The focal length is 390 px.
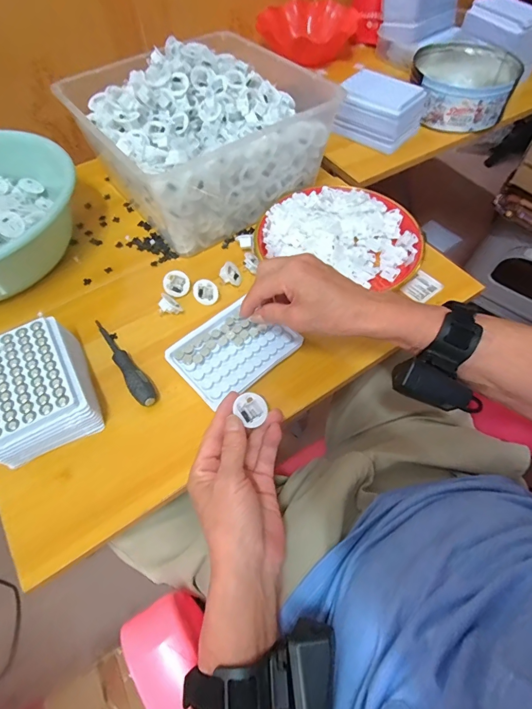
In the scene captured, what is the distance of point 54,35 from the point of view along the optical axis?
68.3 centimetres

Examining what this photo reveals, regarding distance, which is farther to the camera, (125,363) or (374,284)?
(374,284)

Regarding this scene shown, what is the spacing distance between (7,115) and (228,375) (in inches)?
28.08

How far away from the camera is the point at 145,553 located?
1.259ft

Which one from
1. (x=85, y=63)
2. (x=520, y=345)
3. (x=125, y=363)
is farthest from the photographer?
(x=85, y=63)

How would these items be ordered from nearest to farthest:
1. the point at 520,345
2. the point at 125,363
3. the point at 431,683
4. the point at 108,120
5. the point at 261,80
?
the point at 431,683
the point at 520,345
the point at 125,363
the point at 108,120
the point at 261,80

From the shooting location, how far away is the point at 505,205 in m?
0.81

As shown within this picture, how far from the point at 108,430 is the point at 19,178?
0.41 metres

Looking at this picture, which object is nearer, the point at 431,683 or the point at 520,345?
the point at 431,683

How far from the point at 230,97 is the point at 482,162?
3.785ft

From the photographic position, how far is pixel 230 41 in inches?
22.97

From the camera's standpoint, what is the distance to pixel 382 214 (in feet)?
1.78

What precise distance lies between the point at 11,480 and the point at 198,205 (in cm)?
35.9

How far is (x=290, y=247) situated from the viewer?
52.6cm

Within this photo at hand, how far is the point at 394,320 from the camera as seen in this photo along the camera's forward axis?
0.36m

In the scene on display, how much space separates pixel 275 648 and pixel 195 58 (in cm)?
68.4

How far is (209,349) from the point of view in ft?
1.44

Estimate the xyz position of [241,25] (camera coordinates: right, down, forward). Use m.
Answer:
(-0.052, -0.715, 0.844)

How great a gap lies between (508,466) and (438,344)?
0.15 metres

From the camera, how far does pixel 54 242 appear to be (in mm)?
522

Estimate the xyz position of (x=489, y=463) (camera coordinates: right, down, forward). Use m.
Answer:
(0.230, 0.112, 0.399)

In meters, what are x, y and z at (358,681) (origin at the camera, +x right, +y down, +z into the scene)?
(0.064, 0.227, 0.270)

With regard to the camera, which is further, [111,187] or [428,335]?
[111,187]
